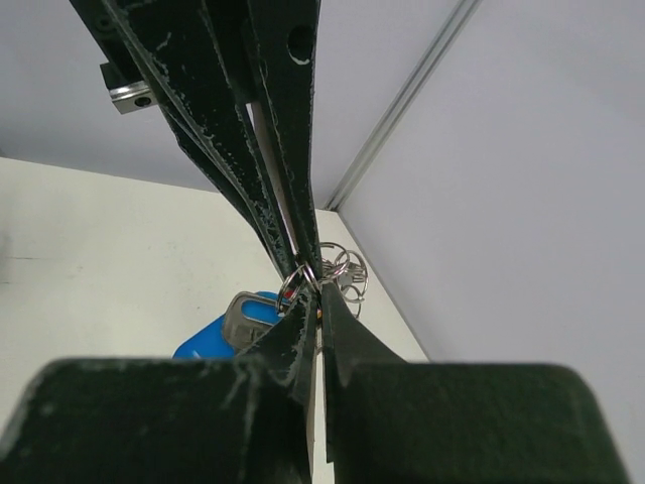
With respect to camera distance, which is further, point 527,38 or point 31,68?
point 527,38

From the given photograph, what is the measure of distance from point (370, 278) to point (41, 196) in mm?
617

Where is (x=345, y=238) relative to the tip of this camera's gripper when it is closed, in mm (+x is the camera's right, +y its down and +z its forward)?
(52, -33, 793)

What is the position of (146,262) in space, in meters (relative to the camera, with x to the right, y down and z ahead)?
(-0.266, 0.027, 0.586)

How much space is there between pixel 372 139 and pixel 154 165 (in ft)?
1.614

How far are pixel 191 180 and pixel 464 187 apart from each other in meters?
0.561

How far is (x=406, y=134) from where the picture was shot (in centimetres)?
88.5

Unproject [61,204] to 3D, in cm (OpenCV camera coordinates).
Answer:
(-39.4, -6.1, 58.4)

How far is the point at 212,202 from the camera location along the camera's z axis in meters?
0.777

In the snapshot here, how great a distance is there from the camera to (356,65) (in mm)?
791

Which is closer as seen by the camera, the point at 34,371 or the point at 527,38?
the point at 34,371

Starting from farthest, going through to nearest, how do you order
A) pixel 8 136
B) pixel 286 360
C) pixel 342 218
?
pixel 342 218 → pixel 8 136 → pixel 286 360

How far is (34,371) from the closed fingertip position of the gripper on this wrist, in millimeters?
416

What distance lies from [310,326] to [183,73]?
7.0 cm

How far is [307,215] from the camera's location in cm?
12.7

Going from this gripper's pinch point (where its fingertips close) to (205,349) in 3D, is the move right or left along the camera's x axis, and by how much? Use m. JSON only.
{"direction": "left", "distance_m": 0.039}

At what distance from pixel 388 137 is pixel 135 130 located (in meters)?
0.543

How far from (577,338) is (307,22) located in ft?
2.172

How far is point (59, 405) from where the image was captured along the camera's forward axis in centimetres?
3.1

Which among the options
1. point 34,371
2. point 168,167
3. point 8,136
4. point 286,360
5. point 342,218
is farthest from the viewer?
point 342,218

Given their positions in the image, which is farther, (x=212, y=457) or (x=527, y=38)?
(x=527, y=38)

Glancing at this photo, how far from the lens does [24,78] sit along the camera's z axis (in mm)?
585

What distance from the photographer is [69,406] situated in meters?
0.031

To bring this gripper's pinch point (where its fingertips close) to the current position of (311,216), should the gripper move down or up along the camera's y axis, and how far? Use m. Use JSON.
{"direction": "up", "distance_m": 0.027}

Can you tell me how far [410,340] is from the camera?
78.2cm

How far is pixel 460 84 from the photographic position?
0.783 m

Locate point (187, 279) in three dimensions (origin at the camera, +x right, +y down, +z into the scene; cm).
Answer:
(-20.9, 5.4, 60.2)
